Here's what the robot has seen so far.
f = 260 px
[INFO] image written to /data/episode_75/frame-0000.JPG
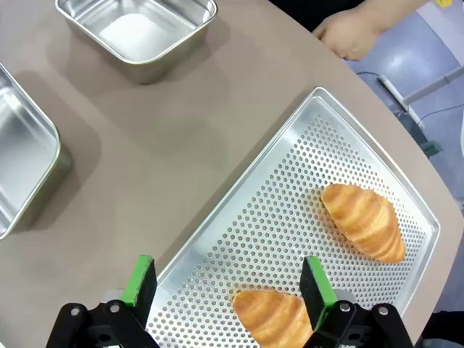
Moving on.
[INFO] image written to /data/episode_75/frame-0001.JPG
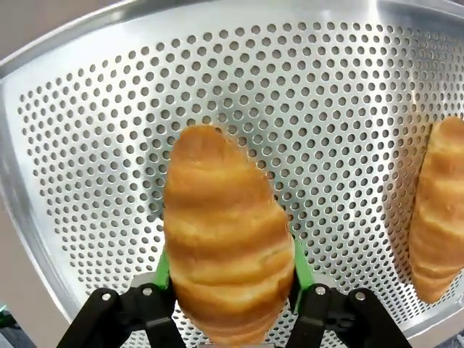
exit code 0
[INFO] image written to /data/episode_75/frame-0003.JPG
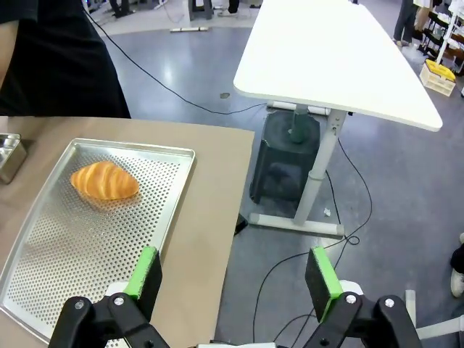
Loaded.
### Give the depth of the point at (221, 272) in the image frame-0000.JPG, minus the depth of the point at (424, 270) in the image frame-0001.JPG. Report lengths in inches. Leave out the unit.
4.6

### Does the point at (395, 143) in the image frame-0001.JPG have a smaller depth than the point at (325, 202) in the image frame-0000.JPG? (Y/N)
Y

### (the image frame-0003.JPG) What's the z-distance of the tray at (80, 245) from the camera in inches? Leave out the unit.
15.0

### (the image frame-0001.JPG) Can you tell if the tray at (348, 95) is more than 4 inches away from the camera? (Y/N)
Y

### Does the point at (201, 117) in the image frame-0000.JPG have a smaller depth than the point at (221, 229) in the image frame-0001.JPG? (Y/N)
N

